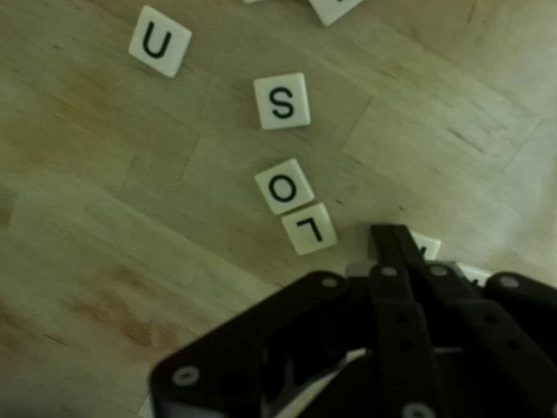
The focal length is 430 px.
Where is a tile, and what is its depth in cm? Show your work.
Pixel: (160, 39)
Endpoints: (135, 28), (183, 55)
Apparent size = √((183 - 135)² + (55 - 28)²) = 55 px
Physical size ≈ 2.0 cm
Distance from the camera = focal length · physical size / apparent size = 430 · 2.0 / 55 = 15.6 cm
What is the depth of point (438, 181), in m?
0.16
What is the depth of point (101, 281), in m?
0.20
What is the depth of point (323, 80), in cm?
15.6
